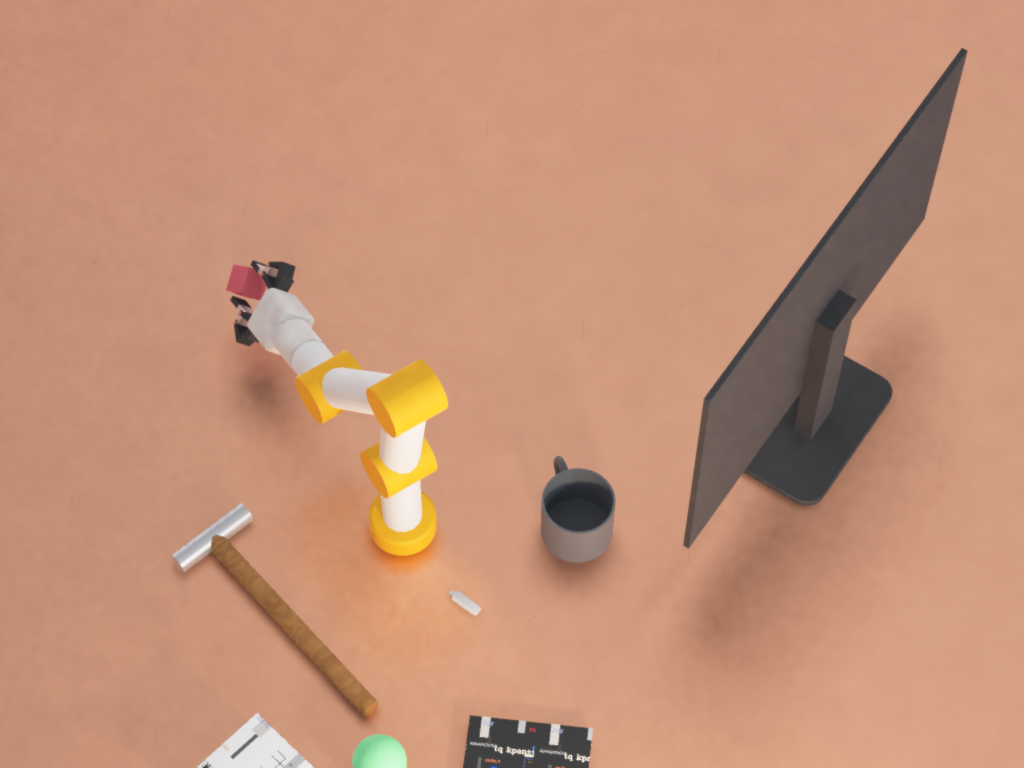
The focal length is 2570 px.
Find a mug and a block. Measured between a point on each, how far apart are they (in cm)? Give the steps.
Mug: pixel (577, 513), depth: about 324.7 cm
Block: pixel (246, 282), depth: about 329.0 cm
Offset across the image: about 51.5 cm
Depth offset = 329.0 - 324.7 = 4.3 cm
Distance = sqrt(offset across the image^2 + depth offset^2) = sqrt(51.5^2 + 4.3^2) = 51.7 cm
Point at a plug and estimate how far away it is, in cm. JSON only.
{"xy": [465, 602], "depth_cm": 317.9}
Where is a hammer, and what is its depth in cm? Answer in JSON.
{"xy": [271, 601], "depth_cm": 315.9}
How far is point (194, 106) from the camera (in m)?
3.568
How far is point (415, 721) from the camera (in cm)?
310.7
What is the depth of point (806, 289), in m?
2.936
